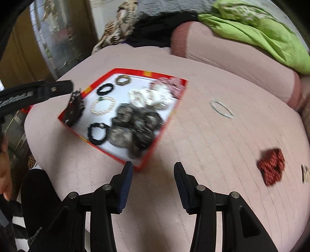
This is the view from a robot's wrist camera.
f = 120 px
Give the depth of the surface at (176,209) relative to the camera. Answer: 152 mm
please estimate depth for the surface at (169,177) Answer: 183 mm
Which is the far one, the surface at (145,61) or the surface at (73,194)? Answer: the surface at (145,61)
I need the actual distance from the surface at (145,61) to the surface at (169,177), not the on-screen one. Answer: 473 mm
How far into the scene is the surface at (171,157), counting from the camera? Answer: 204 mm
